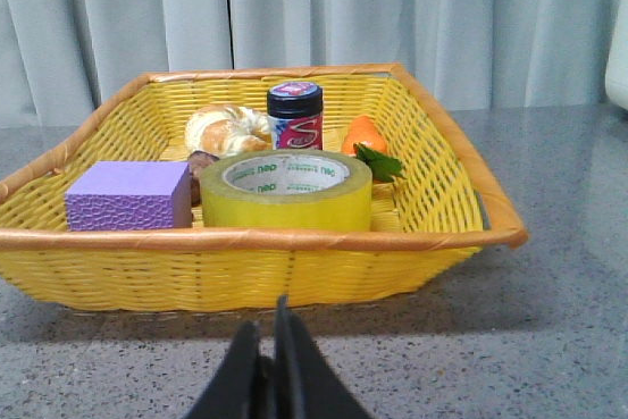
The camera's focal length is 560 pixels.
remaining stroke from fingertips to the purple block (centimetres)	19.6
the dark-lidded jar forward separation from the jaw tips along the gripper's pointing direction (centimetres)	35.8
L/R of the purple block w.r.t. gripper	left
